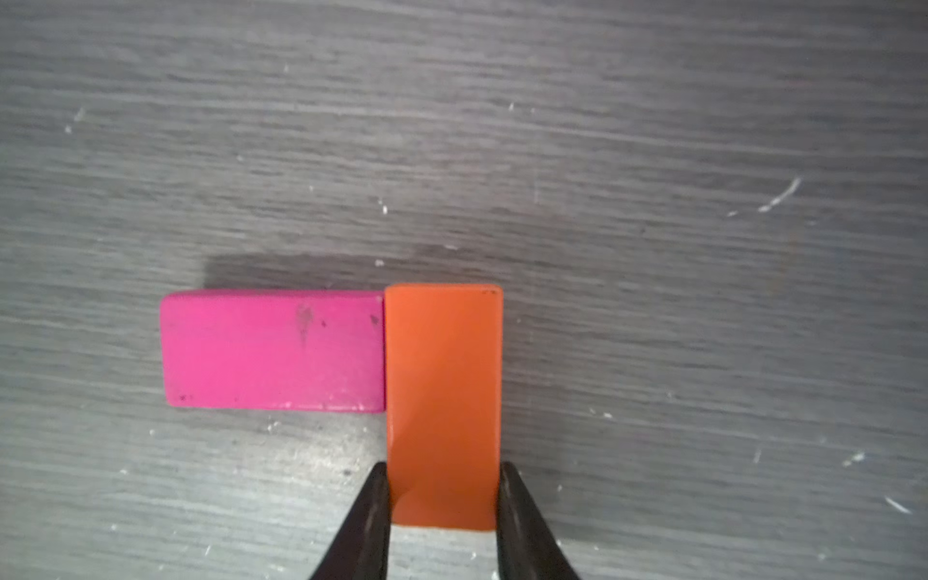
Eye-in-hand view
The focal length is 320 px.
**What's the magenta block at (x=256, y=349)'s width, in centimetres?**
2.9 cm, roughly.

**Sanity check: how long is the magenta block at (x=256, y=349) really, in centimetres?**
I'd say 5.9 cm.

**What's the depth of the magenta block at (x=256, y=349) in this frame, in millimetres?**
It's roughly 83 mm from the lens.

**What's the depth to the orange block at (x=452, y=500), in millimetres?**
I'd estimate 79 mm.

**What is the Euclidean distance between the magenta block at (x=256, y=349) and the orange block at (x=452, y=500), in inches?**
They're about 2.4 in apart.

